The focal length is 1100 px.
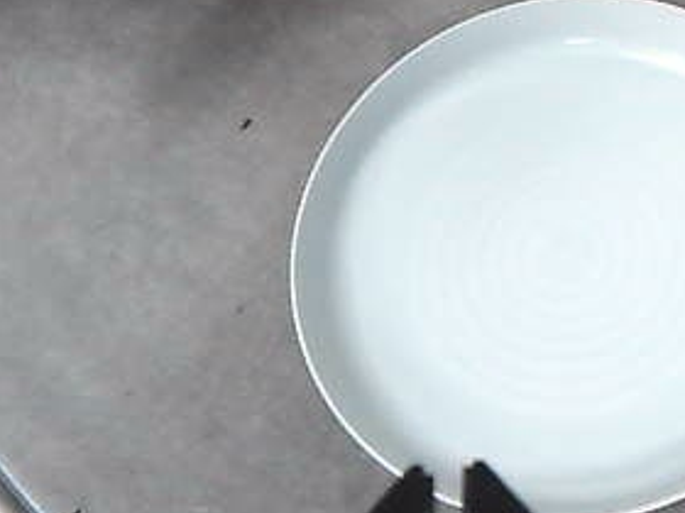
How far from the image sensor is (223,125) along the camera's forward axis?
43.6 cm

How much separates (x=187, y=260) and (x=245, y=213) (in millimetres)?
28

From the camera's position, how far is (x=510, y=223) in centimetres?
37.7

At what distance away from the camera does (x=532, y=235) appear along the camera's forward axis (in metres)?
0.373

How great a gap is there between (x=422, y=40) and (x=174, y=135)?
105 mm

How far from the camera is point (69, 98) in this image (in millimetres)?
467

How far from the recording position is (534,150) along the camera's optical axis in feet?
1.257

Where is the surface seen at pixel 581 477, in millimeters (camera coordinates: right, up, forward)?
(74, -69, 337)

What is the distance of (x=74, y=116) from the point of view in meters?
0.462

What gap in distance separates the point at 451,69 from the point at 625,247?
9.4 centimetres

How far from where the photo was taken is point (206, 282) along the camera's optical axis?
0.413 m

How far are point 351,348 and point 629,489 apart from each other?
0.104 meters

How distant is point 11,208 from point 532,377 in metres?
0.225

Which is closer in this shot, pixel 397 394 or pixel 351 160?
pixel 397 394

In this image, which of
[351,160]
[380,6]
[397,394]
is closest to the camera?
[397,394]

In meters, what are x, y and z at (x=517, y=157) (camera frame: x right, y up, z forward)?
(0.062, 0.035, 0.384)

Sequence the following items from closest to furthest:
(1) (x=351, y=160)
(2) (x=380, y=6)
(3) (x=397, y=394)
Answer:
(3) (x=397, y=394) < (1) (x=351, y=160) < (2) (x=380, y=6)

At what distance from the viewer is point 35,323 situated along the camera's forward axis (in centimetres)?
43.2

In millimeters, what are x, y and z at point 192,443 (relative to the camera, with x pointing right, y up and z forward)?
(-52, -65, 392)

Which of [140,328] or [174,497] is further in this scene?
[140,328]

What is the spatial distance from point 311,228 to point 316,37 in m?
0.089

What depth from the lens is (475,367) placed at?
0.362 meters
